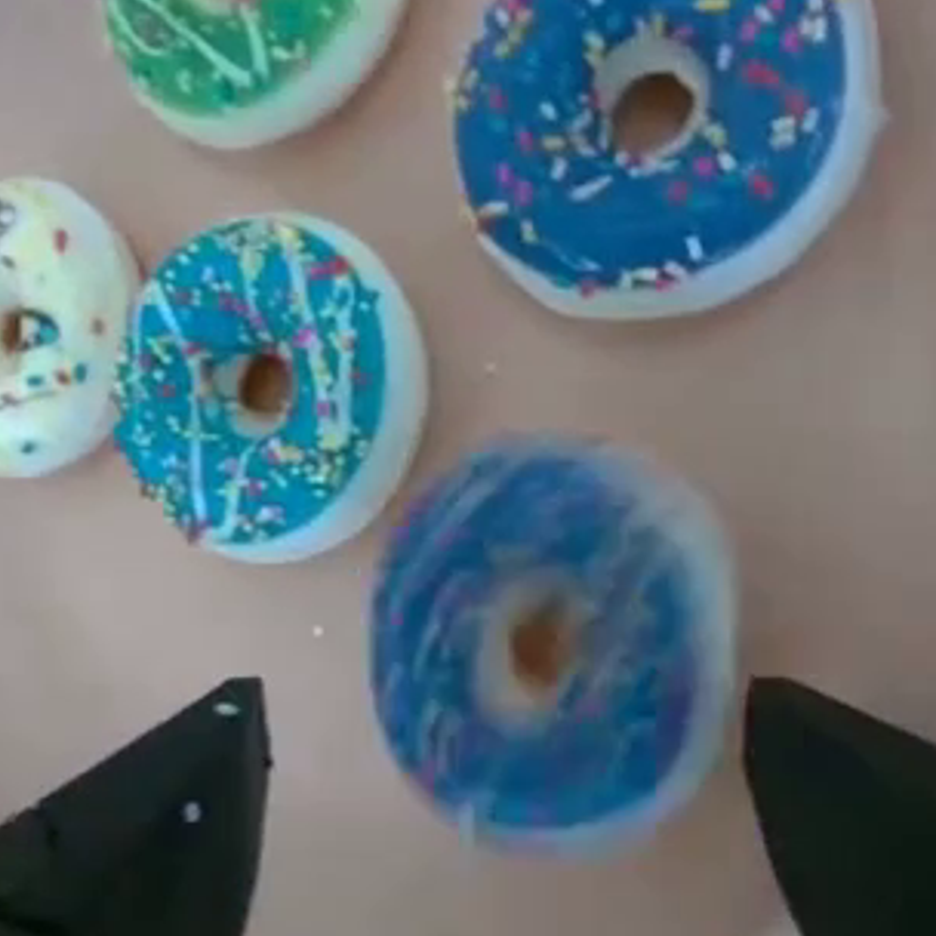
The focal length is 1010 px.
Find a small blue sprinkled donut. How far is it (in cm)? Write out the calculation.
Position in the image: (269, 371)
Edge pixels: (270, 217), (270, 561)
Size in pixels = 561 - 217 = 344 px
Actual size ≈ 4.6 cm
Distance = focal length * actual size / size in pixels = 1010 * 4.6 / 344 = 13.5 cm
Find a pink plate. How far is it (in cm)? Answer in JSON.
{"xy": [872, 404], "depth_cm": 11.5}
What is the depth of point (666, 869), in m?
0.120
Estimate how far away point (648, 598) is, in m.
0.113
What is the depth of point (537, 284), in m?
0.121
